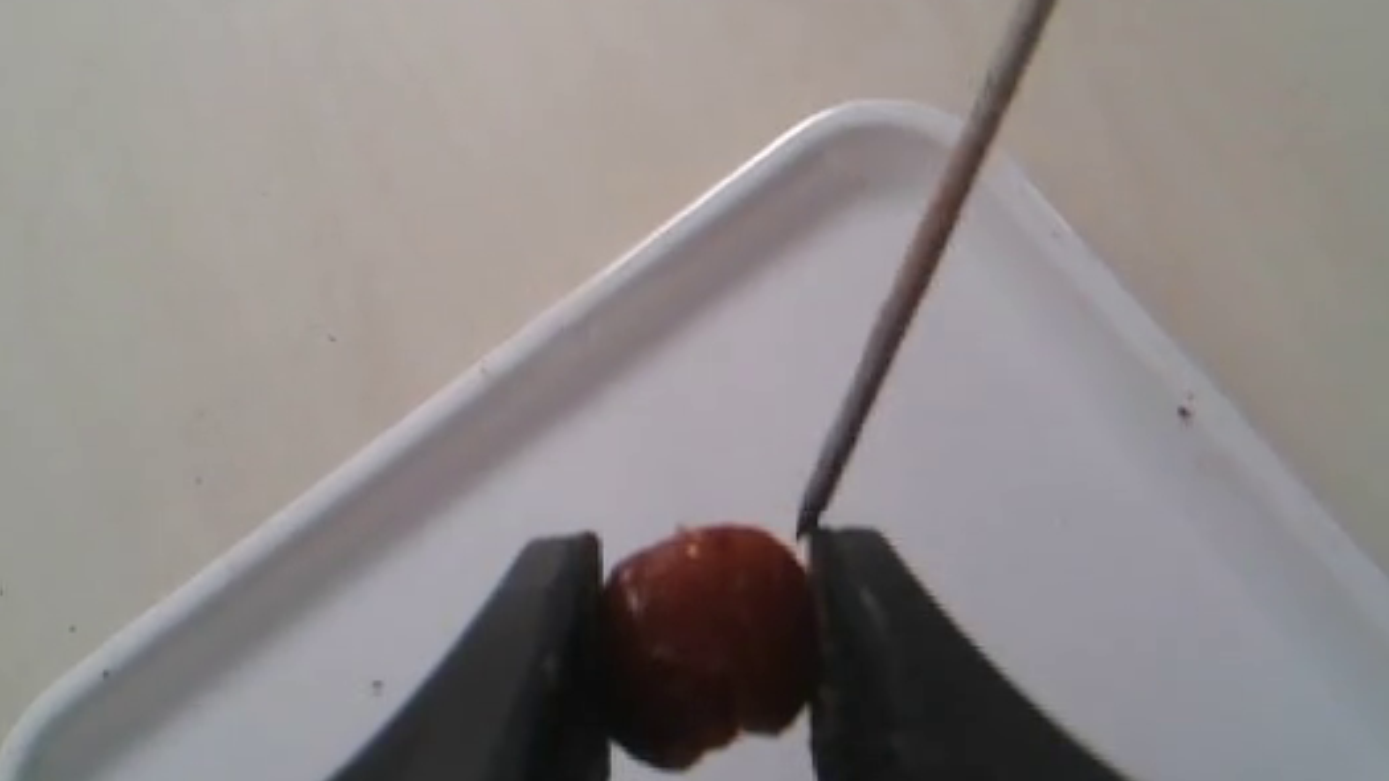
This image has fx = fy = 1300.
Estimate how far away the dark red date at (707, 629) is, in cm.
10.7
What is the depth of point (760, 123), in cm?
28.8
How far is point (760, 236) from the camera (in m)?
0.28
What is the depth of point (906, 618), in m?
0.10
